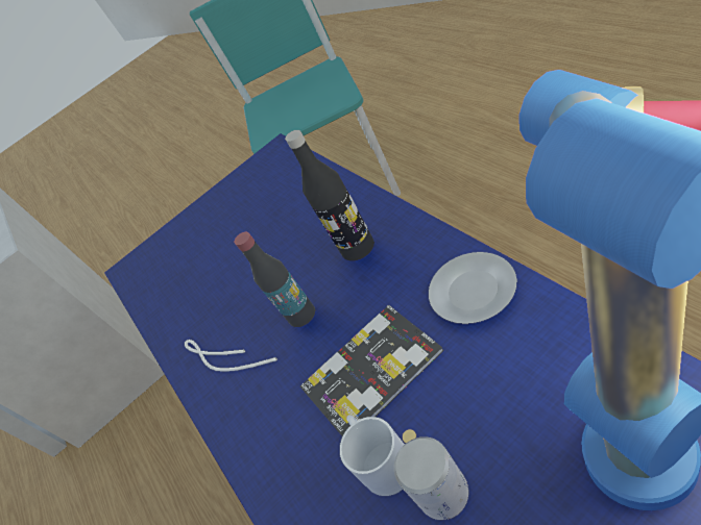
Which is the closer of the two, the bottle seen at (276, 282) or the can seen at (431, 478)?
can
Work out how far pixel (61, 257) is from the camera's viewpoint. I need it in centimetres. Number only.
207.7
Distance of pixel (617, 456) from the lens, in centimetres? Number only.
65.7
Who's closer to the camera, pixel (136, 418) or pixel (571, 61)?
pixel (136, 418)
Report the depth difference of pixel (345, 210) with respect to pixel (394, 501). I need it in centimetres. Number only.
27.1
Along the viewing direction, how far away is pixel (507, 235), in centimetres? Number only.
189.5
